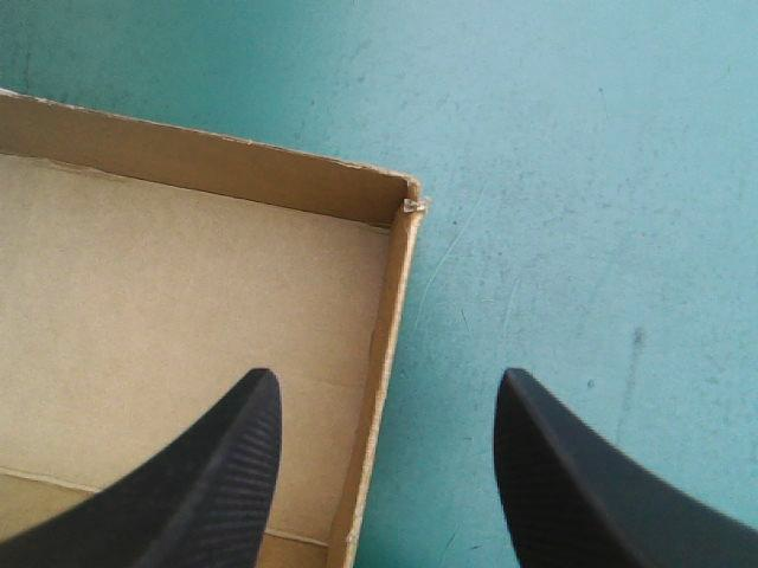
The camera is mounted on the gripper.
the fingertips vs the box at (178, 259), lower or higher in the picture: lower
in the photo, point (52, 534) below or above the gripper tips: below
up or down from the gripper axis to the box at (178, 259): down
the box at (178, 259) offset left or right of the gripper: left 115 mm
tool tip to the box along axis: 208 mm
